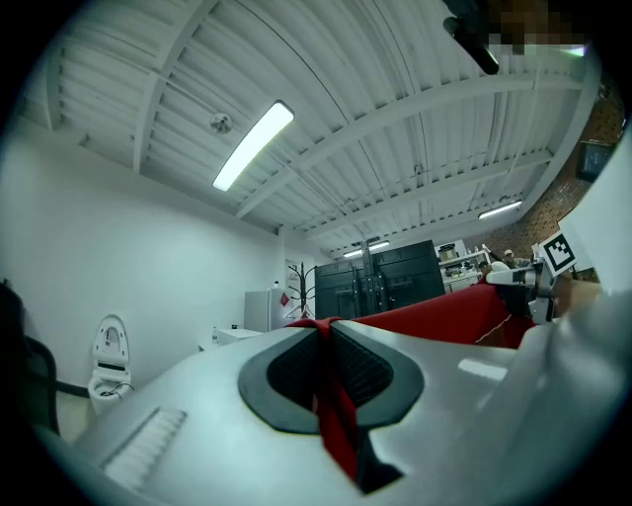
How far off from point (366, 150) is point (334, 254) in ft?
9.910

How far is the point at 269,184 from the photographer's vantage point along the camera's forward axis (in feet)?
5.916

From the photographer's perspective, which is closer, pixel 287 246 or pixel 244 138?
pixel 244 138

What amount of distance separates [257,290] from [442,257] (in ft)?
12.592

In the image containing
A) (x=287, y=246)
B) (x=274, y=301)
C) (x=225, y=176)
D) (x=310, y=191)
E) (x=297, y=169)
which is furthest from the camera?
(x=287, y=246)

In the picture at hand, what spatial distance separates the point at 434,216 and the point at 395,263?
2.675 m

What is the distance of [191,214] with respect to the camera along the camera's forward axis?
163.1cm

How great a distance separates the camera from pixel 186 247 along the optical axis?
1.513 metres

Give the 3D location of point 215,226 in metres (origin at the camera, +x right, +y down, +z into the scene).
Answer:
(-1.533, -0.368, 1.919)

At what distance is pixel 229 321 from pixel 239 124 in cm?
235.2

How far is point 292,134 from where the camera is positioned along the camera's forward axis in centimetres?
130.4

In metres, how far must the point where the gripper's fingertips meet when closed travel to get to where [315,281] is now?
1.495

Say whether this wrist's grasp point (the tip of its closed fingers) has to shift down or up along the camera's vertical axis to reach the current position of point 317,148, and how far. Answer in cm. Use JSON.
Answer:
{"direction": "up", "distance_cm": 114.5}

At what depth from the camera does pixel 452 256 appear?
273.2cm

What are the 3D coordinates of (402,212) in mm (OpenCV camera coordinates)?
(1645, -775, 2707)

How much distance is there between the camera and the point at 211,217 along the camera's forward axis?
6.199 feet

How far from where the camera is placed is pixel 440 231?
294.6cm

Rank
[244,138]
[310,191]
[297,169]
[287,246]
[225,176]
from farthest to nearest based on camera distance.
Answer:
[287,246] → [310,191] → [297,169] → [225,176] → [244,138]

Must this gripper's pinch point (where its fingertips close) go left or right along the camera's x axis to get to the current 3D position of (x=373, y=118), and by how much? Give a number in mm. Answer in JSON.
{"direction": "right", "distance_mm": 492}

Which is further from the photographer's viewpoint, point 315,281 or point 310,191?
point 310,191

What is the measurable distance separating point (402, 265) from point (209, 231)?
93.44 inches

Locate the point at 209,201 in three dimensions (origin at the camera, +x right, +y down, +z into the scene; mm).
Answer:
(-1679, -773, 1907)

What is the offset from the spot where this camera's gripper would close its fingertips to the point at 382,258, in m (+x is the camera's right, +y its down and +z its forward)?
(0.538, 0.005, 1.130)

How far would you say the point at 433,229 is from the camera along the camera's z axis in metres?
2.991

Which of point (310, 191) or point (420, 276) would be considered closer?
point (420, 276)

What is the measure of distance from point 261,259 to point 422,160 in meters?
2.875

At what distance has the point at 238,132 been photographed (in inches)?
46.55
